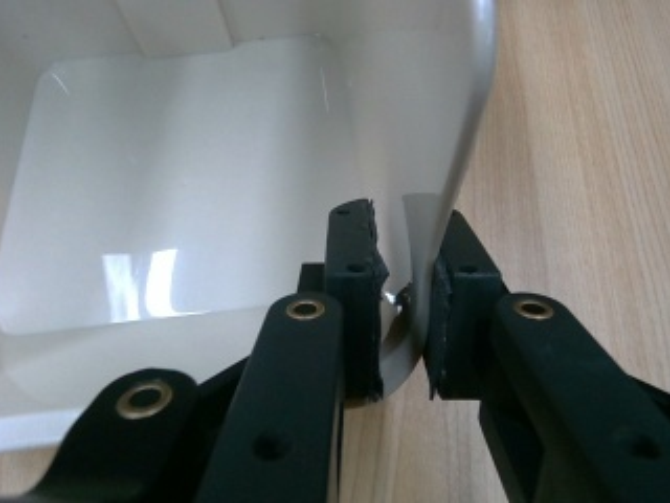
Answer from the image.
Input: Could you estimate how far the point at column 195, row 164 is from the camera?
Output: ~18.0 cm
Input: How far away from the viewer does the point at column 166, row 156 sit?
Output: ~18.3 cm
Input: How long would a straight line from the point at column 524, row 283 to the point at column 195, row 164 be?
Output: ~12.9 cm
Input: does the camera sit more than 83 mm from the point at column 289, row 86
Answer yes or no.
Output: yes
